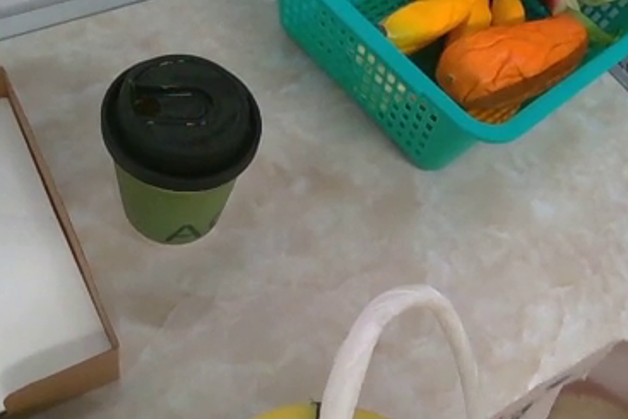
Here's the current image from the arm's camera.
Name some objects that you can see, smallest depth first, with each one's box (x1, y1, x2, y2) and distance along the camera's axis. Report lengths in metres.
black plastic lid: [101, 55, 262, 192]; 0.362 m
orange papaya: [436, 14, 589, 123]; 0.503 m

